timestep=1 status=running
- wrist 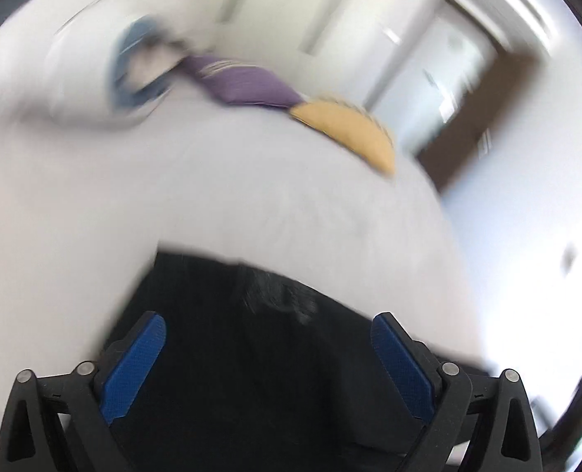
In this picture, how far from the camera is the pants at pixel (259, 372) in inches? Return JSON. {"answer_in": 10.1}
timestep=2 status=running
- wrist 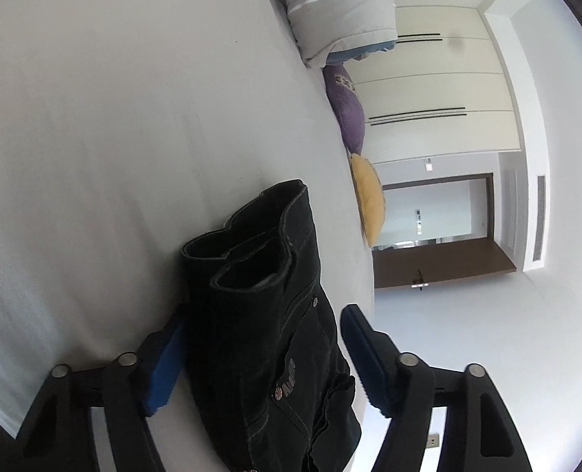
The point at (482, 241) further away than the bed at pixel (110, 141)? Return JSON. {"answer": true}
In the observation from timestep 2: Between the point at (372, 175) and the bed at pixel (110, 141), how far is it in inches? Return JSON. {"answer_in": 48.8}
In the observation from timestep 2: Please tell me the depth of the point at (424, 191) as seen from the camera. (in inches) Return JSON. {"answer_in": 139.8}
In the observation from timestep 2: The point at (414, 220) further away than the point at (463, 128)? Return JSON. {"answer": true}
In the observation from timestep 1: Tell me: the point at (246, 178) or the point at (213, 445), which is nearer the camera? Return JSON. {"answer": "point at (213, 445)"}
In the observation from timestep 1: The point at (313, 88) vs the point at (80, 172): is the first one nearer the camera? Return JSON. {"answer": false}
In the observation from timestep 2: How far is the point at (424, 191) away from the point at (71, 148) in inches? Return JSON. {"answer_in": 163.3}
